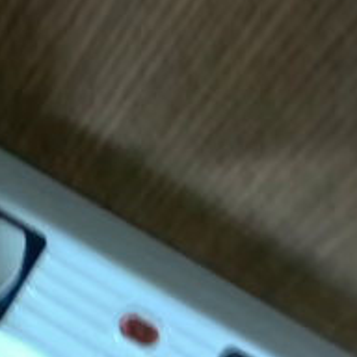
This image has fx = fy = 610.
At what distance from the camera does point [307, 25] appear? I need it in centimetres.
Roughly 11.2 centimetres.
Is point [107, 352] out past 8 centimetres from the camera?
Yep
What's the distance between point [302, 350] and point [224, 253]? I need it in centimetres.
approx 2.3 centimetres
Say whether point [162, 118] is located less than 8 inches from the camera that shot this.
Yep
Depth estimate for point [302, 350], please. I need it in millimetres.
About 127 millimetres.
